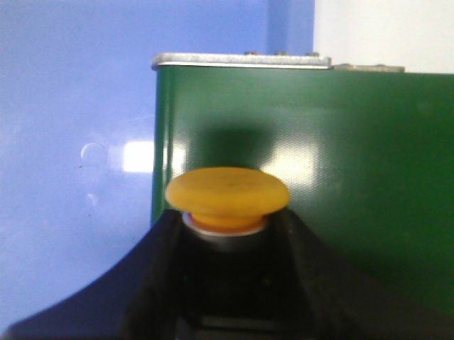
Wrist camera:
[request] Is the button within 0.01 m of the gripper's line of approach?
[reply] No
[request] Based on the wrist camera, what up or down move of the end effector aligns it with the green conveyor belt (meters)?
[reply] 0.011 m up
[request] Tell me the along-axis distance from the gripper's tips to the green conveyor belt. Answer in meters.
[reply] 0.037 m
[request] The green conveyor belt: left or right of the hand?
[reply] Right
